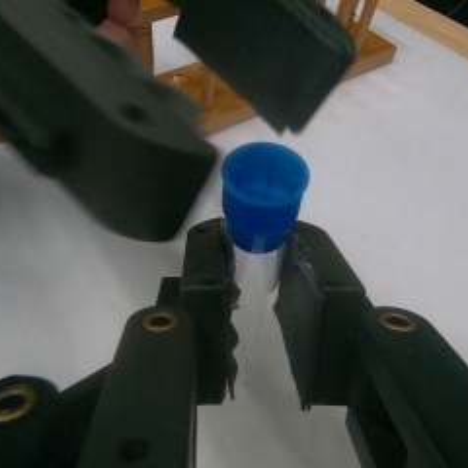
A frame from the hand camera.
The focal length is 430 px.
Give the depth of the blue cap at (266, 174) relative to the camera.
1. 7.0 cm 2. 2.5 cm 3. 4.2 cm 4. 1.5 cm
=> 1.
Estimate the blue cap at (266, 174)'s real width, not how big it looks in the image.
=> 1.3 cm
